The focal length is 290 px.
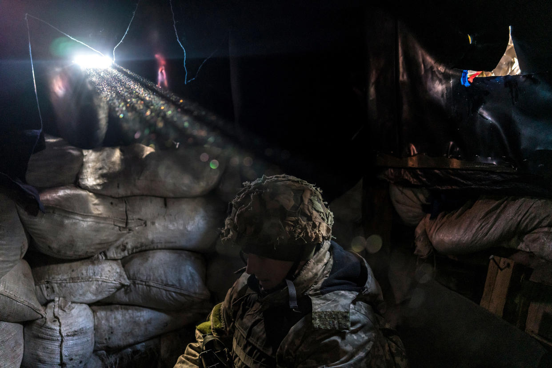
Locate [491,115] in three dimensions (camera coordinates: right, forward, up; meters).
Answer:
(1.33, 1.78, 0.42)

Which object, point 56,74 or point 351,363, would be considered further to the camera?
point 56,74

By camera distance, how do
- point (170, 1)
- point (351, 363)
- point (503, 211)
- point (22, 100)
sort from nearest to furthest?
point (351, 363), point (503, 211), point (22, 100), point (170, 1)

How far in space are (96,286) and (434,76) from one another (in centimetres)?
352

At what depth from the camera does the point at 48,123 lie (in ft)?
10.8

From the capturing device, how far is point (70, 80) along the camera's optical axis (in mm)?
3154

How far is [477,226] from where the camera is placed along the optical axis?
1.90 m

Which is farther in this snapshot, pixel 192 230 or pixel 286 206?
pixel 192 230

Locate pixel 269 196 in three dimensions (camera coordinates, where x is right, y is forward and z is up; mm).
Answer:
(-37, 1552, -69)

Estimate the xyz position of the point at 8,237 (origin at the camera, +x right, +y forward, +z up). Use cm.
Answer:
(-227, 246, -46)

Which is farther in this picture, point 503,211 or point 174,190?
point 174,190

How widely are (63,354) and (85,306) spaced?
42cm

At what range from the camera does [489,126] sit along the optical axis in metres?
1.79

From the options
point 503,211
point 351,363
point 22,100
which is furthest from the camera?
point 22,100

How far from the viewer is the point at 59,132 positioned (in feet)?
10.8

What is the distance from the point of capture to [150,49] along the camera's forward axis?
3480 millimetres

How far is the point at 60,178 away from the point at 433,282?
11.8ft

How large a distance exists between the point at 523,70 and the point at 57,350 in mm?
4164

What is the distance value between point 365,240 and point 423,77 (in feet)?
5.78

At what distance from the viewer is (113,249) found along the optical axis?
303 centimetres

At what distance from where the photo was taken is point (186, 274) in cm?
306

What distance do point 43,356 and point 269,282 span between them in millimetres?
2539

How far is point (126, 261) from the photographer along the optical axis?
10.1ft
